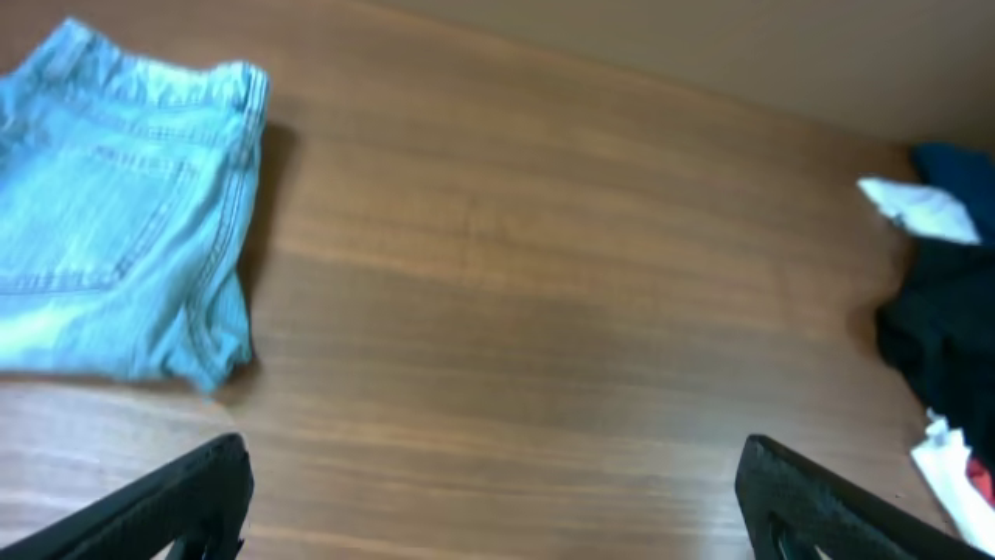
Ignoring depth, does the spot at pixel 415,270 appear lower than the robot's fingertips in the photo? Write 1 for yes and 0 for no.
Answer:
0
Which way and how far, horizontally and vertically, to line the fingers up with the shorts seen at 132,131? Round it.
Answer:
left by 0.29 m; up by 0.00 m
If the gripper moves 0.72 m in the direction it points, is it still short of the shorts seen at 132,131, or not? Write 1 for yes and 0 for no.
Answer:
0
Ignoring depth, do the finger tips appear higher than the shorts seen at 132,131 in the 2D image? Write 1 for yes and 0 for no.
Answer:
0
